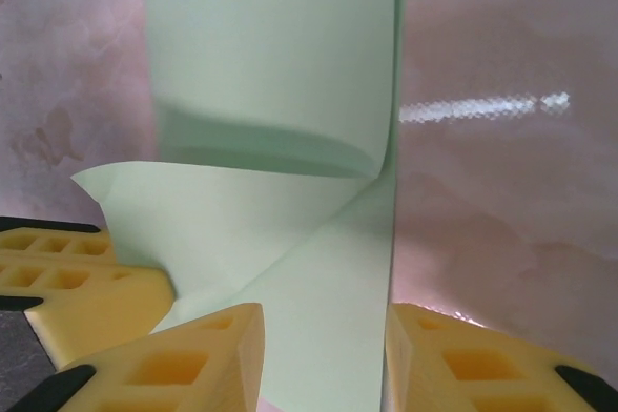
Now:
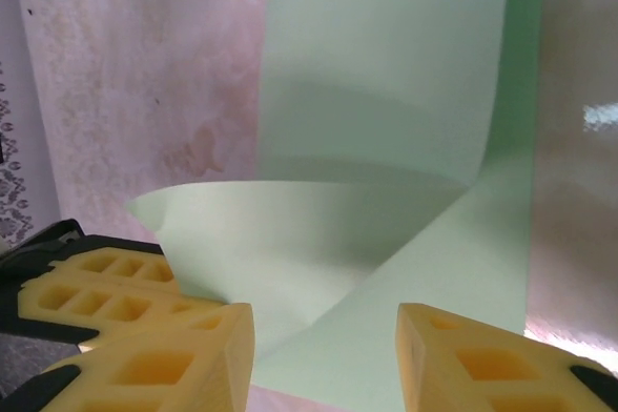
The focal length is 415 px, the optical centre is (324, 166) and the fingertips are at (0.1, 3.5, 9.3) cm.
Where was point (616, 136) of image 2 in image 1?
[467, 130]
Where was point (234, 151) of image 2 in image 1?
[96, 138]
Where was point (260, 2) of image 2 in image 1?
out of view
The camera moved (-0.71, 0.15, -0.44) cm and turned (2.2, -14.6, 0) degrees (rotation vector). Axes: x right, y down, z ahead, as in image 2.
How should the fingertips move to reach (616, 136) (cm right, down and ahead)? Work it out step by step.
In image 1: (467, 130)
Lens distortion: small, but the parallax is too slight for a reliable depth
Estimated depth ≈ 8.5 cm
Right of the camera = (x − centre x) × depth / focal length = (616 − 324) × 8.5 / 415 = 6.0 cm
Down from the camera = (y − centre y) × depth / focal length = (136 − 166) × 8.5 / 415 = -0.6 cm
Offset = (right, down, depth) − fingertips = (6.0, -0.6, 8.5) − (0.1, 3.5, 9.3) = (5.9, -4.1, -0.8) cm
Is that point where the fingertips would close? no
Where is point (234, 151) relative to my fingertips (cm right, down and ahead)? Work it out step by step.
In image 1: (96, 138)
Lens distortion: small, but the parallax is too slight for a reliable depth
Estimated depth ≈ 20.2 cm
Right of the camera = (x − centre x) × depth / focal length = (234 − 324) × 20.2 / 415 = -4.4 cm
Down from the camera = (y − centre y) × depth / focal length = (151 − 166) × 20.2 / 415 = -0.7 cm
Offset = (right, down, depth) − fingertips = (-4.4, -0.7, 20.2) − (0.1, 3.5, 9.3) = (-4.5, -4.2, 10.9) cm
Is that point where the fingertips would close? no
